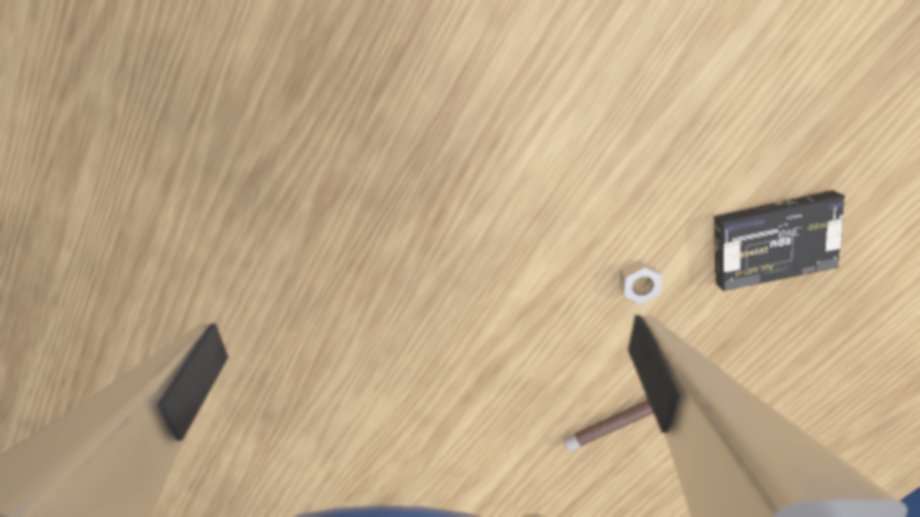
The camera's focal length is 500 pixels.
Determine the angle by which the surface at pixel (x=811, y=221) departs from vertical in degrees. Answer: 90
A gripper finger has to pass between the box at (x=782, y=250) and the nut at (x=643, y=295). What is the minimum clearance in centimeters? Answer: 3
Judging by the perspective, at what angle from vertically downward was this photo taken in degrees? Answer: 25
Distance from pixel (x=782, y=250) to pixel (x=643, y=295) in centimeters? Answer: 7
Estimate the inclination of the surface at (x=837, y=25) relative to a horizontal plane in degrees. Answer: 0
